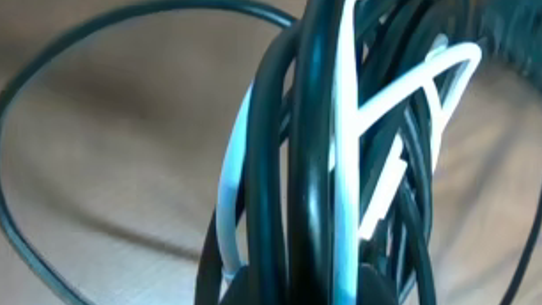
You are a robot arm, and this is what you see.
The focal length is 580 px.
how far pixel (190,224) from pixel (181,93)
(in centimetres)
Around 6.7 centimetres, point to point.
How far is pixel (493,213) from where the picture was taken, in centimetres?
I'd say 34.3 centimetres.
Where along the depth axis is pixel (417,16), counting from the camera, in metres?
The depth is 0.116 metres.
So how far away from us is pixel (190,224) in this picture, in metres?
Approximately 0.295 metres.
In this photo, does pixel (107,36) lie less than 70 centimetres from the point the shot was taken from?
yes
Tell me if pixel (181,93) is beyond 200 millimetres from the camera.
yes
